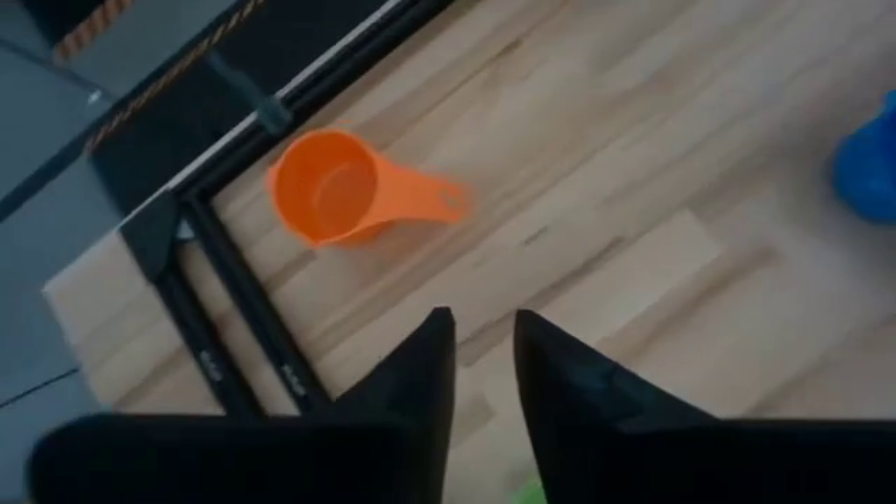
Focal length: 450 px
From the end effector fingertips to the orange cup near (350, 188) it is 291 mm.
